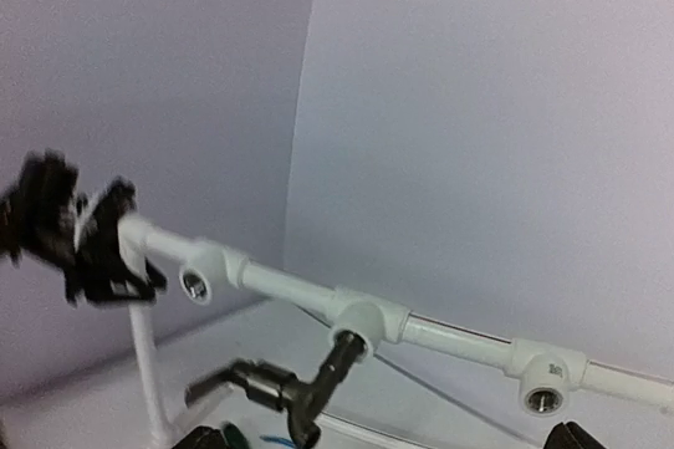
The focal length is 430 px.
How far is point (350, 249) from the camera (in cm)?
88.1
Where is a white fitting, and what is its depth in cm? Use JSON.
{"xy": [361, 319], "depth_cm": 32.1}
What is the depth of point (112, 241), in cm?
39.4
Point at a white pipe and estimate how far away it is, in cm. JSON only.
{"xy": [139, 310], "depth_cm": 43.8}
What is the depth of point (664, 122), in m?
0.497
